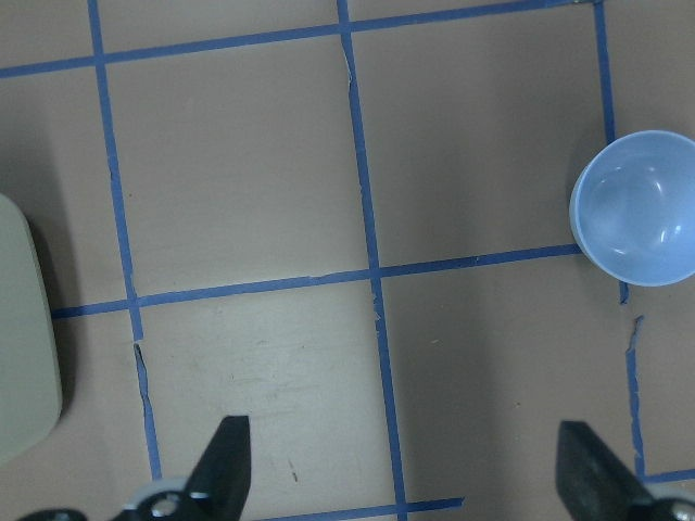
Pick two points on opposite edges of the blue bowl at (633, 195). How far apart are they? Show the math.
Physical size ≈ 13.2 cm
Edge pixels: (632, 134), (632, 283)
Apparent size = 283 - 134 = 149 px
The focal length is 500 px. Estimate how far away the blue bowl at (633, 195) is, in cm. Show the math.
Distance from the camera = focal length · physical size / apparent size = 500 · 13.2 / 149 = 44.3 cm
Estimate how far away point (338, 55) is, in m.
0.486
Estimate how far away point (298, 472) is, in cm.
51.1
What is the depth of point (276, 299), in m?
0.501
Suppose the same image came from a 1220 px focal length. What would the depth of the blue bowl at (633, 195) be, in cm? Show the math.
Distance from the camera = focal length · physical size / apparent size = 1220 · 13.2 / 149 = 108.1 cm
